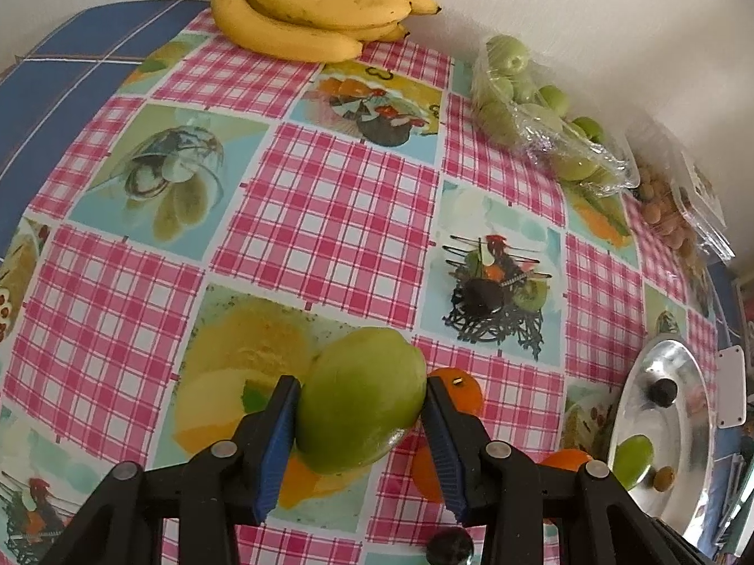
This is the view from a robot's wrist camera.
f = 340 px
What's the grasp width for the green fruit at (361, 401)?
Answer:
Close to 3.7 cm.
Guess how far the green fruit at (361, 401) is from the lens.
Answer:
Maybe 9.5 cm.
